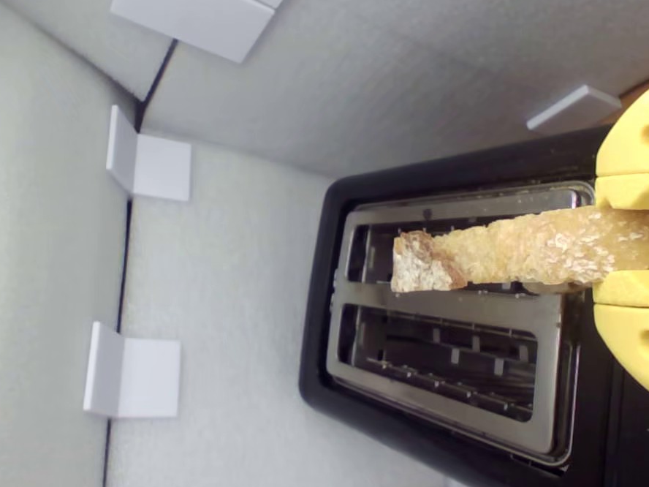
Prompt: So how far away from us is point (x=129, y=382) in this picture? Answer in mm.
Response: Roughly 492 mm from the viewpoint.

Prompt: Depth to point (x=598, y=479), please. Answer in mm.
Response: 299 mm or so.

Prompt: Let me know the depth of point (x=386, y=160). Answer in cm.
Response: Approximately 68.1 cm.

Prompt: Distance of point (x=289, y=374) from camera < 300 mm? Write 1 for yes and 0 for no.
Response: 0

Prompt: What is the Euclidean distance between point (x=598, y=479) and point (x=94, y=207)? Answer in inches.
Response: About 17.1 in apart.

